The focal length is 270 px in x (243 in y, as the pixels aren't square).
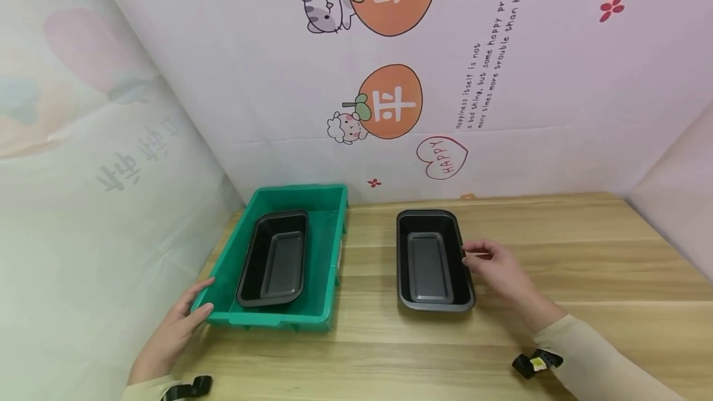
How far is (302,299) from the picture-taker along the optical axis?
53.9 centimetres

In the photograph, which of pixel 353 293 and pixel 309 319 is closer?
pixel 309 319

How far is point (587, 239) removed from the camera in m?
0.575

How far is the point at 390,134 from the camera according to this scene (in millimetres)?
571

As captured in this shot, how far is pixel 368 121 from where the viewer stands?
54.6 centimetres

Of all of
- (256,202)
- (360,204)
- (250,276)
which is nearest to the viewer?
(250,276)

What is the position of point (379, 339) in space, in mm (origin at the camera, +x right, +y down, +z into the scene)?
(52, 270, 460)

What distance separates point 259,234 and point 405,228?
35.6cm

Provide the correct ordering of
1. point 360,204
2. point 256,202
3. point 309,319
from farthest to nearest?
point 360,204
point 256,202
point 309,319

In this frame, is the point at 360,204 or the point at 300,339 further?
the point at 360,204

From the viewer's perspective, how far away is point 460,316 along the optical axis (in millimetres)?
477

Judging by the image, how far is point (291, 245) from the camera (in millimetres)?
641

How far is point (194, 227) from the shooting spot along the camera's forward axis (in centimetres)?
61.9

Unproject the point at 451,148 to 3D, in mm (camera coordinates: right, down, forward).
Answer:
(225, -127, 584)

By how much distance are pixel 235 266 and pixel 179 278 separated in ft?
0.436

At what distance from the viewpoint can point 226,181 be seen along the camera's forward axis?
72.4 cm

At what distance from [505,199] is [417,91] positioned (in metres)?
0.392

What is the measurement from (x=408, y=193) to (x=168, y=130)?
0.560m

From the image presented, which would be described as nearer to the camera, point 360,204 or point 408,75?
point 408,75

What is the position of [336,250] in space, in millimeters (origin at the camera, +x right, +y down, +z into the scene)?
(-26, 109, 513)

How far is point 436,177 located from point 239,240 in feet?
1.604

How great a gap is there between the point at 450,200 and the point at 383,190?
0.591 feet

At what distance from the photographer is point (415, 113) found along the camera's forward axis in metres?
0.529
